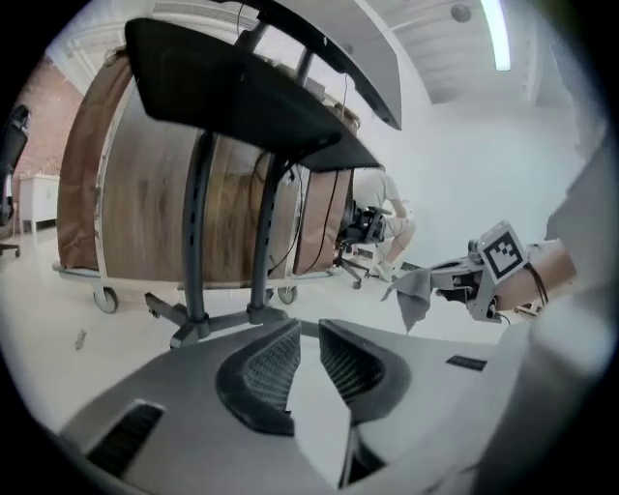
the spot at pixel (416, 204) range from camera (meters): 1.886
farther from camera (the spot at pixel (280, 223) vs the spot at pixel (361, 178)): spot at pixel (361, 178)
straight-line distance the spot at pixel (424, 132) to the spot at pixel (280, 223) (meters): 2.912
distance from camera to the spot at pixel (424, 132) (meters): 1.669
